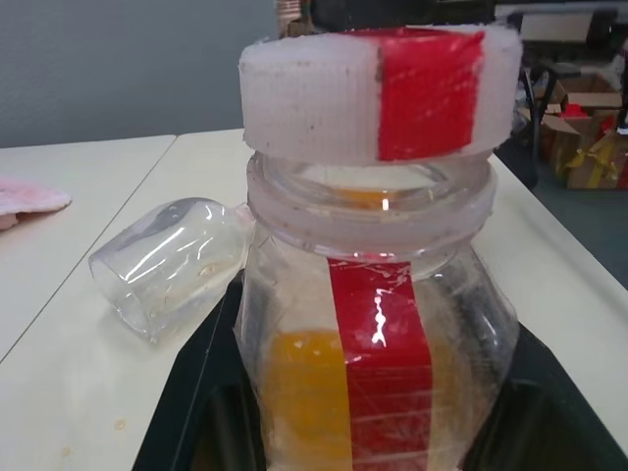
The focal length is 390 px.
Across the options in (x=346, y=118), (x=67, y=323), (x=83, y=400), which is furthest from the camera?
(x=67, y=323)

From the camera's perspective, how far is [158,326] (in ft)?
0.733

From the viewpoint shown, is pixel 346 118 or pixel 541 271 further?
pixel 541 271

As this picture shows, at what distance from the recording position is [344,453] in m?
0.061

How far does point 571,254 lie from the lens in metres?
0.275

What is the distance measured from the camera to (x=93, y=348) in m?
0.232

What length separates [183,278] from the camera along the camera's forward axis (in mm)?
233

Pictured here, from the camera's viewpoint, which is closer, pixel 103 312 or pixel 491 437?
pixel 491 437

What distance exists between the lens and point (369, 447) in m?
0.061

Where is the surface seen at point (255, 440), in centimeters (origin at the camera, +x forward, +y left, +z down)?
(6.4, 1.0, 3.4)

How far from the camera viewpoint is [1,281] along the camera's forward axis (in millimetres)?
295

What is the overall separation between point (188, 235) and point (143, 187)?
0.701ft

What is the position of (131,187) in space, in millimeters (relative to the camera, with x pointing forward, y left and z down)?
(418, 198, -54)

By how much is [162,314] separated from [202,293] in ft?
0.095

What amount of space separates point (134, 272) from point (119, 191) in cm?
23.9

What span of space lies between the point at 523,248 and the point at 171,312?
0.249m

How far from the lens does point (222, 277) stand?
255 mm

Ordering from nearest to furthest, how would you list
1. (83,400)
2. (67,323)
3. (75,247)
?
1. (83,400)
2. (67,323)
3. (75,247)

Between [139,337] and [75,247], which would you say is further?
[75,247]

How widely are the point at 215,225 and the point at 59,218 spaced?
0.724 ft

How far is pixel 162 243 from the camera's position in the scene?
9.02 inches

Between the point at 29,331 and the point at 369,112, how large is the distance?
0.924 feet

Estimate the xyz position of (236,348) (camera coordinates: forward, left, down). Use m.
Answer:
(0.065, 0.013, 0.019)
